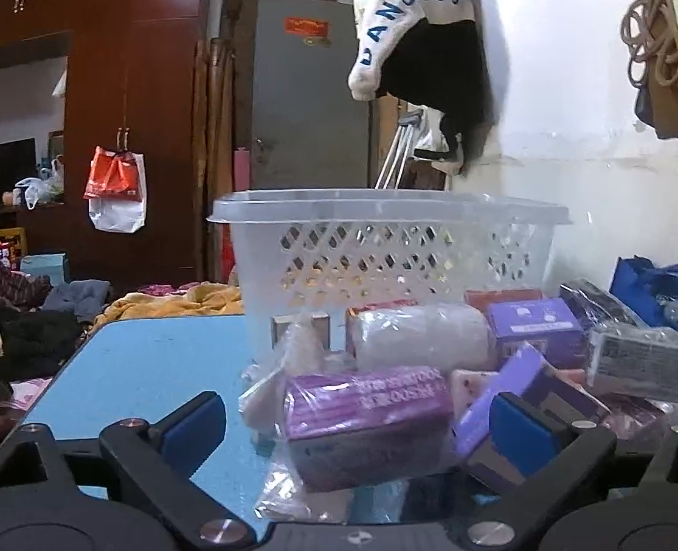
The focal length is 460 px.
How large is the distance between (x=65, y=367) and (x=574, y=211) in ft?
3.656

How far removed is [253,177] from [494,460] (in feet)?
8.939

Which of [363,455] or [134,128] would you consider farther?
[134,128]

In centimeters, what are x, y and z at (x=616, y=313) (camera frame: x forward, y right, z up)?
(25.7, 18.1, -2.3)

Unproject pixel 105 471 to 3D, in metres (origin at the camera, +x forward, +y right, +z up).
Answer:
(0.083, -0.051, -0.042)

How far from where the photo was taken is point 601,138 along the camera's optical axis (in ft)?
2.993

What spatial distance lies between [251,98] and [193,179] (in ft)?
2.166

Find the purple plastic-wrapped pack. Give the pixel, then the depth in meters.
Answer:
(365, 419), 0.152 meters

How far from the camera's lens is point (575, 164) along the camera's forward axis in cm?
101.7

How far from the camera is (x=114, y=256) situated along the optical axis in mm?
2334

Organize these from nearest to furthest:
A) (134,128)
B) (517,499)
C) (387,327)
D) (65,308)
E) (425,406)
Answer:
1. (517,499)
2. (425,406)
3. (387,327)
4. (65,308)
5. (134,128)

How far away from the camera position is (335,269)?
31.9 cm

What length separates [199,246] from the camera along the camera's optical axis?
249.3cm

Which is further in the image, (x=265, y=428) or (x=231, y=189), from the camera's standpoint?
(x=231, y=189)

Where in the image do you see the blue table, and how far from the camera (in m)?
(143, 368), 0.339 m

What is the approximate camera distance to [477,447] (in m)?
0.166

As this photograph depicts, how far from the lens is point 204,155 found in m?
2.540

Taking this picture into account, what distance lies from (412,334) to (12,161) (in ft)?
9.973

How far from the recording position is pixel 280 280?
1.045 feet
